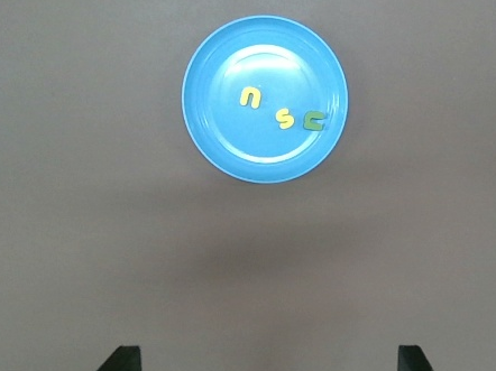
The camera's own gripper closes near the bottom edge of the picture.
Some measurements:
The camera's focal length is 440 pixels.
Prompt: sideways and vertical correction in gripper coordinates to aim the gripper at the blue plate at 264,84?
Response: The gripper should go 0.033 m to the left and 0.160 m up.

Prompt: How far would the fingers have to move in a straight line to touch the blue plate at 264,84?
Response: About 0.418 m straight-line.

